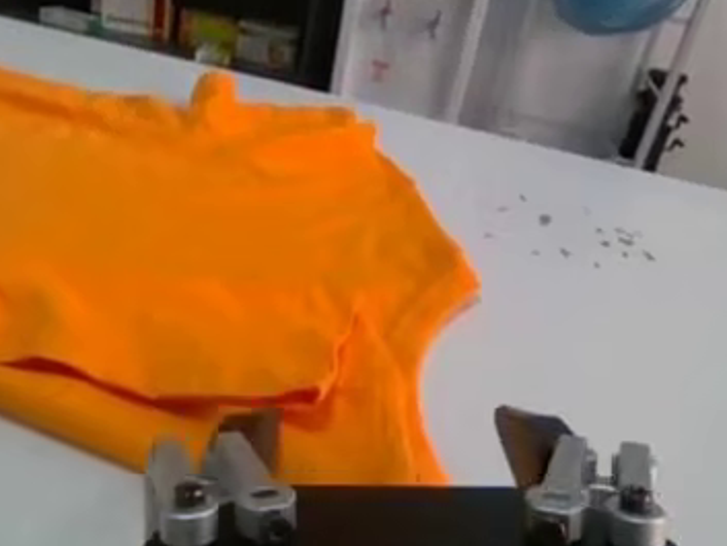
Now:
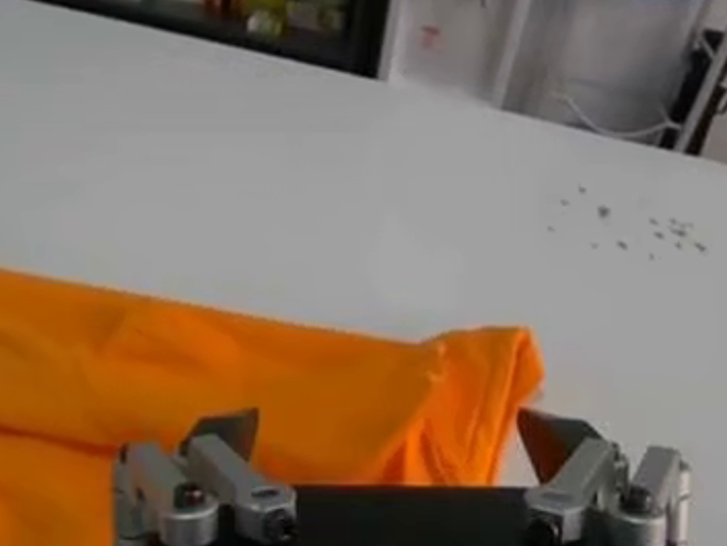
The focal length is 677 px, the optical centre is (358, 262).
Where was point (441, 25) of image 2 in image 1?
[391, 59]
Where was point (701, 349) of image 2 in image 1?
[652, 361]
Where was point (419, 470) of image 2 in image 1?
hidden
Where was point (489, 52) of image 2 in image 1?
[439, 86]
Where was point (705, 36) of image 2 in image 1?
[650, 75]
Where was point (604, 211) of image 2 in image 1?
[545, 219]
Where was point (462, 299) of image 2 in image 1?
hidden
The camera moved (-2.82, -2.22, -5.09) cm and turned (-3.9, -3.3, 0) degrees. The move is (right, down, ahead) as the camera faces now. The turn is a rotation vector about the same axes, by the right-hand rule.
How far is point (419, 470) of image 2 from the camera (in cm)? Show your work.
Same point in image 1: hidden, so can't triangulate
Depth ≈ 28.2 cm
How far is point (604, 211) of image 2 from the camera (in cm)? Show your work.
Same point in image 1: (545, 219)
Lens distortion: small
Corrected for the turn = (545, 219) rotated by (3.9, 3.3, 0) degrees = (589, 171)
Parallax in y = 171 - 211 = -40 px
Pixels from centre = 171 - 262 = -91 px
Depth = (focal length × move down - pixels from centre × move ahead) / parallax = (677 × (-2.22) - (-91) × (-5.09)) / (-40) = (-1502.94 - 463.19) / (-40) = -1966.13 / (-40) = 49.2 cm
